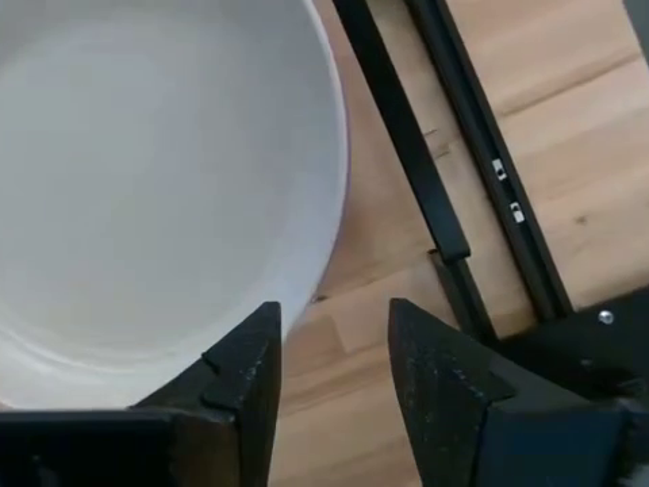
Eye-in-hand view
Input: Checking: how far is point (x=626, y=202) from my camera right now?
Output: 32.4 centimetres
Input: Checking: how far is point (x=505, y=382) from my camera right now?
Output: 6.8 centimetres
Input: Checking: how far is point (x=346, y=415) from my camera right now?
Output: 35.5 centimetres
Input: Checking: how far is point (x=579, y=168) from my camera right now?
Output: 32.6 centimetres
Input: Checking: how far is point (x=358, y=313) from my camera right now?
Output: 34.8 centimetres
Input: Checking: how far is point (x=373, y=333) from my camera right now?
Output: 34.9 centimetres
